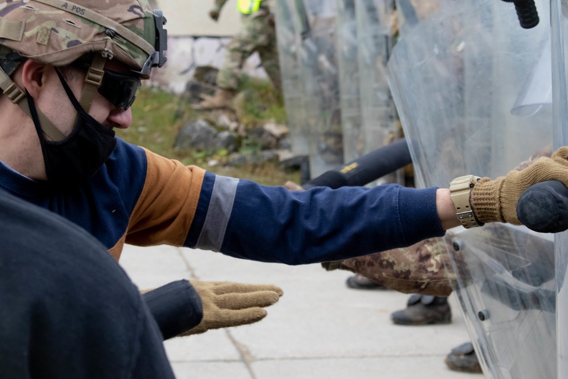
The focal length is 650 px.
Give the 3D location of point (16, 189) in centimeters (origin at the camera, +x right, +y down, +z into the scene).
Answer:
(-66, 0, 159)

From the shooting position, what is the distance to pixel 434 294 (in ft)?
8.38

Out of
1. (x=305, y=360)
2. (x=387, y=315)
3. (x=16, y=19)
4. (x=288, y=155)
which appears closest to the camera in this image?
(x=16, y=19)

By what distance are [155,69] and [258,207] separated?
10895 mm

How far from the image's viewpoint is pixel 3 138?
157cm

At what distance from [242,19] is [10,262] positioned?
930 cm

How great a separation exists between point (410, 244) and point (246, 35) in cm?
778

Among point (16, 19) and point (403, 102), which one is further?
point (403, 102)

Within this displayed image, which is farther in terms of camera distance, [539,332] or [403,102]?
[403,102]

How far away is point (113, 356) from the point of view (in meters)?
0.70

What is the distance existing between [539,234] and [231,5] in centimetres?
1134

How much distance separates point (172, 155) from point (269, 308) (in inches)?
207

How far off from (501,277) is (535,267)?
16 centimetres

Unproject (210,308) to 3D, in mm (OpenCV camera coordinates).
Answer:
(-184, 299, 1626)

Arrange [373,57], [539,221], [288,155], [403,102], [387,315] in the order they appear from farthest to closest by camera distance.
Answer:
1. [288,155]
2. [373,57]
3. [387,315]
4. [403,102]
5. [539,221]

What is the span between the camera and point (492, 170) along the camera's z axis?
1.86 metres

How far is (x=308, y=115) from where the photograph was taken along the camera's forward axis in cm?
691

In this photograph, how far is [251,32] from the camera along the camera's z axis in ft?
29.8

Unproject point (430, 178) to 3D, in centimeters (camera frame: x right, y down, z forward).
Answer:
(48, -4, 212)

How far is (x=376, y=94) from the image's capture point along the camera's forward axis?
480 centimetres

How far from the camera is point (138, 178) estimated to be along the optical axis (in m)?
1.80

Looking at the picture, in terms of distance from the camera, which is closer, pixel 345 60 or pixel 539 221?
pixel 539 221

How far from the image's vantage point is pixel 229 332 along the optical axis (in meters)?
3.72
